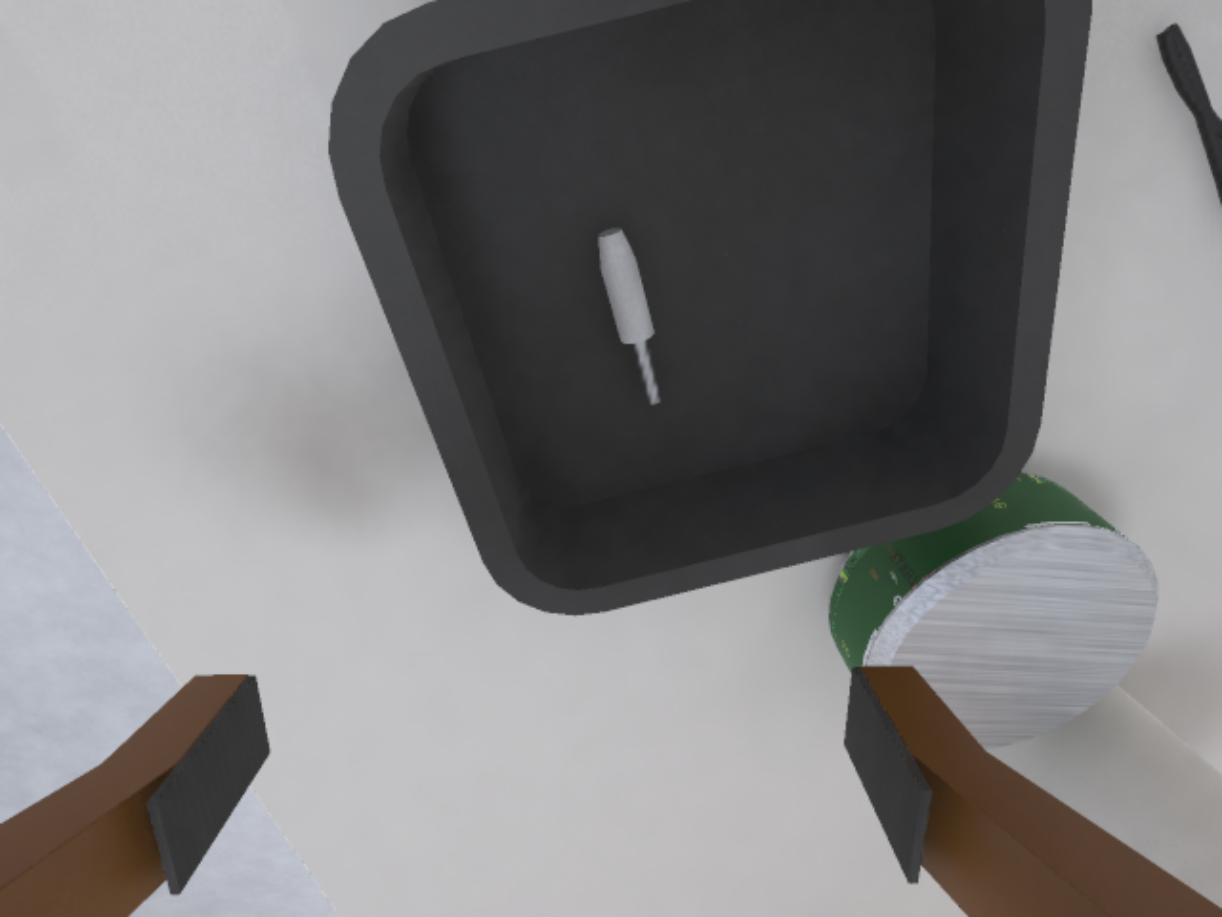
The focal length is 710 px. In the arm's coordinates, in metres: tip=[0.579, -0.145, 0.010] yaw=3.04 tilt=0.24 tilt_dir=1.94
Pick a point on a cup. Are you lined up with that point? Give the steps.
Cup: pixel (1133, 786)
Where the gripper would land: (548, 589)
Gap right in the image ≈ 0.171 m
Gap up in the image ≈ -0.086 m
Image right, in the arm's axes = (cos(yaw), sin(yaw)) = (cos(3.04), sin(3.04)) = (-0.995, 0.101)
Image up, in the arm's axes = (-sin(yaw), cos(yaw)) = (-0.101, -0.995)
Move = gap right · image right + gap up · image up = 0.171 · (-0.995, 0.101) + (-0.086) · (-0.101, -0.995) = (-0.161, 0.103) m
New position = tip + move = (0.579, -0.145) + (-0.161, 0.103) = (0.418, -0.042) m
Length of the move = √((-0.161)² + 0.103²) = 0.191 m
Lined up (within 0.02 m)? 0.191 ≥ 0.02, so no
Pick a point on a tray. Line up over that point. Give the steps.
Tray: pixel (762, 245)
Where the gripper would land: (548, 589)
Gap right in the image ≈ 0.054 m
Gap up in the image ≈ 0.067 m
Image right, in the arm's axes = (cos(yaw), sin(yaw)) = (cos(3.04), sin(3.04)) = (-0.995, 0.101)
Image up, in the arm's axes = (-sin(yaw), cos(yaw)) = (-0.101, -0.995)
Move = gap right · image right + gap up · image up = 0.054 · (-0.995, 0.101) + 0.067 · (-0.101, -0.995) = (-0.060, -0.061) m
New position = tip + move = (0.579, -0.145) + (-0.060, -0.061) = (0.519, -0.206) m
Length of the move = √((-0.060)² + (-0.061)²) = 0.086 m
Lined up before the move (within 0.02 m)? 0.086 ≥ 0.02, so no
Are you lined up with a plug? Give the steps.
Plug: pixel (629, 304)
Where the gripper would land: (548, 589)
Gap right in the image ≈ 0.021 m
Gap up in the image ≈ 0.056 m
Image right, in the arm's axes = (cos(yaw), sin(yaw)) = (cos(3.04), sin(3.04)) = (-0.995, 0.101)
Image up, in the arm's axes = (-sin(yaw), cos(yaw)) = (-0.101, -0.995)
Move = gap right · image right + gap up · image up = 0.021 · (-0.995, 0.101) + 0.056 · (-0.101, -0.995) = (-0.027, -0.054) m
New position = tip + move = (0.579, -0.145) + (-0.027, -0.054) = (0.552, -0.199) m
Length of the move = √((-0.027)² + (-0.054)²) = 0.060 m
Lined up (within 0.02 m)? 0.060 ≥ 0.02, so no
